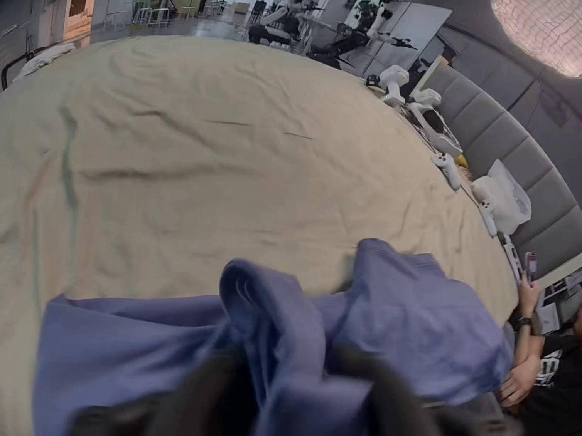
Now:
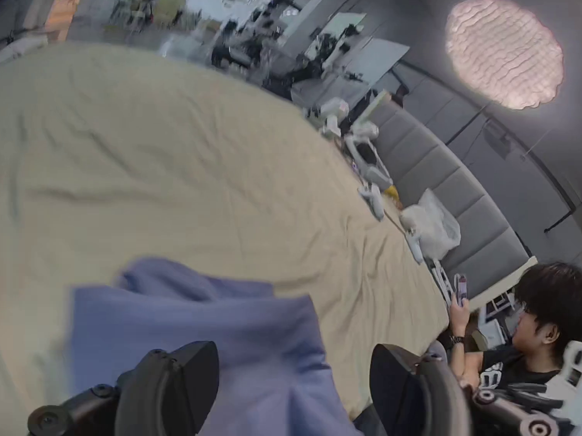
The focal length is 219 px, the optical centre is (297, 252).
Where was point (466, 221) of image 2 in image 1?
[535, 195]
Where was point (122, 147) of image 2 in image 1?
[195, 122]
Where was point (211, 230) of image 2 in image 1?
[311, 203]
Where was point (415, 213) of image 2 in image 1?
[487, 184]
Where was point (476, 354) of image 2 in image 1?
[539, 338]
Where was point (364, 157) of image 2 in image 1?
[432, 125]
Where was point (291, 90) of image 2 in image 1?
[339, 61]
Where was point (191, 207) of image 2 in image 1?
[285, 178]
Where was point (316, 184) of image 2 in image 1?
[395, 154]
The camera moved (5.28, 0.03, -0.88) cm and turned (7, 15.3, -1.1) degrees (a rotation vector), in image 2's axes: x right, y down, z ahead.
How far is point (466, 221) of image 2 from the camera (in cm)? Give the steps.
Match in image 1: (535, 195)
Lens distortion: too large to triangulate
Estimated depth ≈ 71.1 cm
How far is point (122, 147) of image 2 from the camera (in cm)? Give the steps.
Match in image 1: (195, 122)
Lens distortion: too large to triangulate
Estimated depth ≈ 20.9 cm
